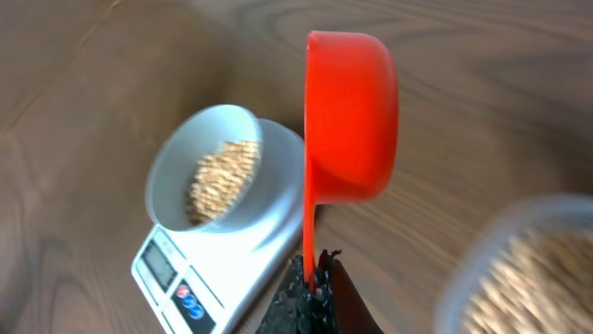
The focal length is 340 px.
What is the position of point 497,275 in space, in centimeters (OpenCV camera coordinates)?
(10.2, 5.5, 16.7)

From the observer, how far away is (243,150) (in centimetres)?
32.5

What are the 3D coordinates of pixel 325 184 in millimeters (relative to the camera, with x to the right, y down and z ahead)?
(9, 6, 109)

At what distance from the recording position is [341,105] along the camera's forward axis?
10.5 centimetres

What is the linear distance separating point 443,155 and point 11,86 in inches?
38.98

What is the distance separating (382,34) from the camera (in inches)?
14.78

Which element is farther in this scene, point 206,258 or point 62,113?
point 62,113

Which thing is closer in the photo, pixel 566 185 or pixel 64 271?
pixel 566 185

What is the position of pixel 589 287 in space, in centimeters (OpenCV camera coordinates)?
(13.8, 5.7, 15.3)

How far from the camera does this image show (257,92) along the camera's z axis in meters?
0.436

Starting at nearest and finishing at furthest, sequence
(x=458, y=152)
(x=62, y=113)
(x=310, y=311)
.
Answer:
(x=310, y=311)
(x=458, y=152)
(x=62, y=113)

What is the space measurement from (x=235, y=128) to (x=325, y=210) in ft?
0.379

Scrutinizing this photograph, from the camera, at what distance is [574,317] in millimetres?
153

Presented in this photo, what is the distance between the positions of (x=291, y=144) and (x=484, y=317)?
204 mm

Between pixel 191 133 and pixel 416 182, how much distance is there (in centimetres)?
21.3

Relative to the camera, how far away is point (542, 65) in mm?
272

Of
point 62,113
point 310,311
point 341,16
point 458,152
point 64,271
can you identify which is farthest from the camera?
point 62,113

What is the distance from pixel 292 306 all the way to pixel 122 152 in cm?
53.5

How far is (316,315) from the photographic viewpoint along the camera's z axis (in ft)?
0.229

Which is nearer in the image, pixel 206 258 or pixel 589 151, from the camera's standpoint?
pixel 589 151

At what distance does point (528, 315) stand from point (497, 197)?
10.5cm

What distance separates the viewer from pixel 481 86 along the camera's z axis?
29.0 cm

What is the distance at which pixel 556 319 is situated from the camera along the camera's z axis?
0.509 ft
